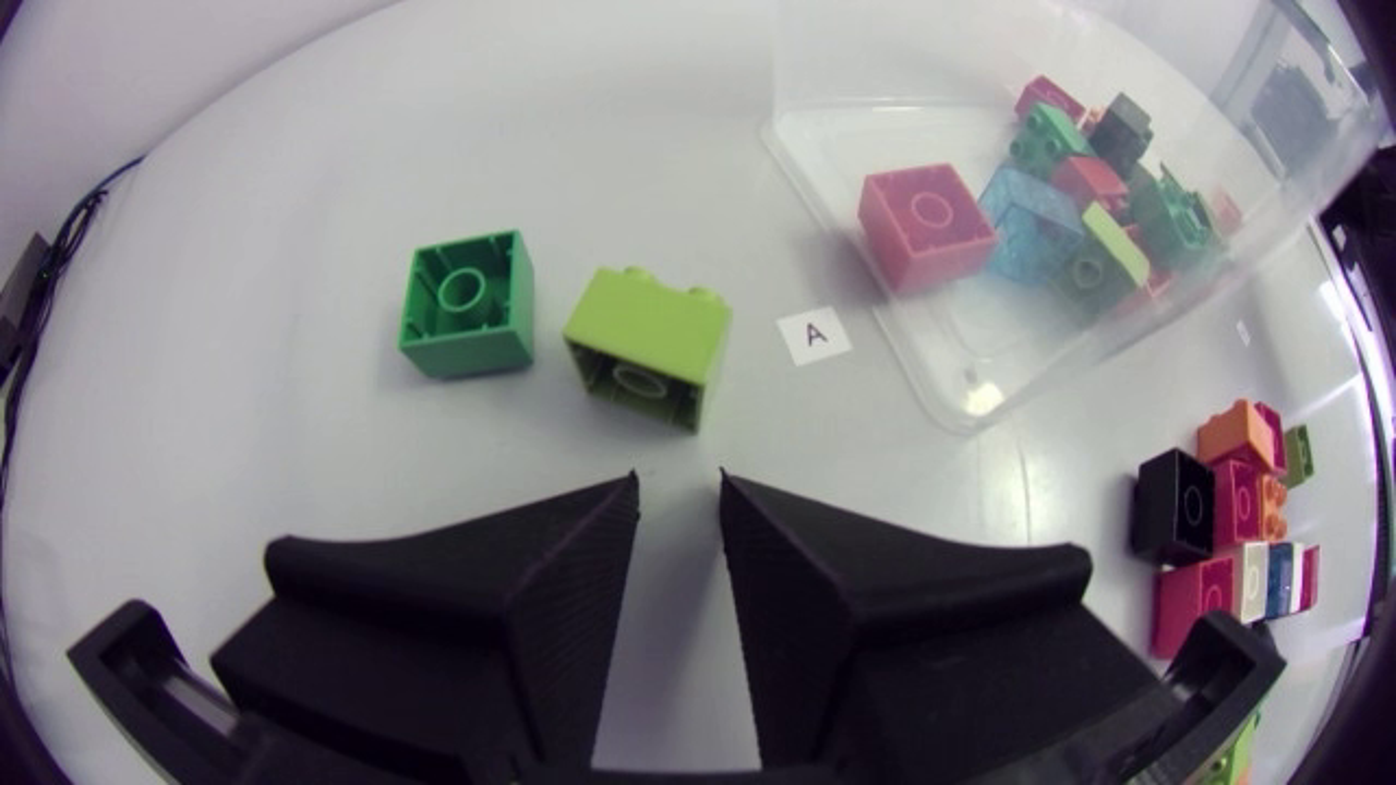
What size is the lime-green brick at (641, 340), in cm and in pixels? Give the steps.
True span ≈ 3.2 cm
Edges: (571, 315), (717, 367)
Apparent span = sqrt((717 - 571)^2 + (367 - 315)^2) = 155 px
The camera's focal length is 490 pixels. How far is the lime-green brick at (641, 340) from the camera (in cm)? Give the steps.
Distance from the camera = focal length * true span / apparent span = 490 * 3.2 / 155 = 10.1 cm
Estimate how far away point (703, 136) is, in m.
0.174
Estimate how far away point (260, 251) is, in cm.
15.6
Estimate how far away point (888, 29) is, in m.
0.150
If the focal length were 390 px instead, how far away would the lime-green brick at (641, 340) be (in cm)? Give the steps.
Distance from the camera = focal length * true span / apparent span = 390 * 3.2 / 155 = 8.1 cm
